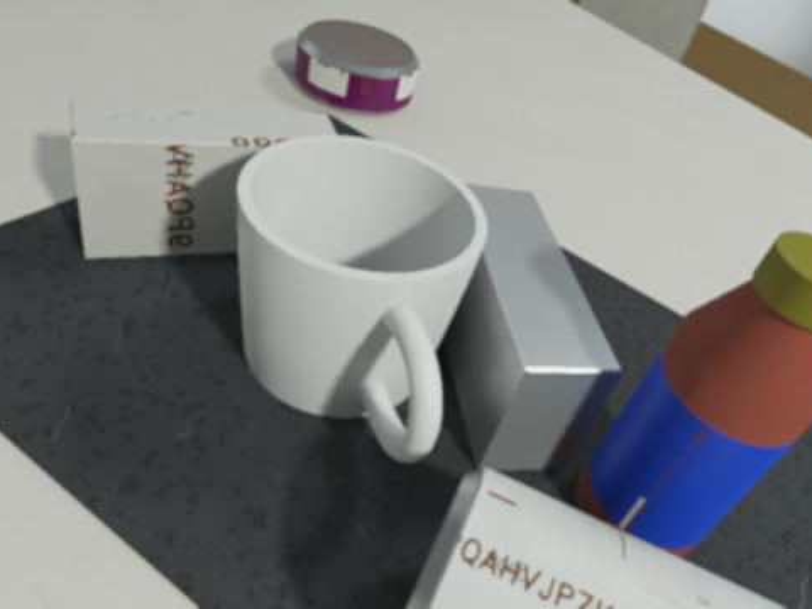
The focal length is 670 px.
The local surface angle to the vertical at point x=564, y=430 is 0 deg.
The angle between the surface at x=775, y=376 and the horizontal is 66 deg.
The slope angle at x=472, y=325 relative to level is 90 deg.
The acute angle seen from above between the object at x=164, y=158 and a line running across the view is 19 deg.
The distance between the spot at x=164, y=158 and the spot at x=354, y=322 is 0.119 metres.
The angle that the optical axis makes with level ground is 41 deg.
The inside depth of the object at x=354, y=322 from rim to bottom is 0.073 metres.
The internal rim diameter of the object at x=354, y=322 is 0.082 metres.
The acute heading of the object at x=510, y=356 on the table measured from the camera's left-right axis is 81 deg.
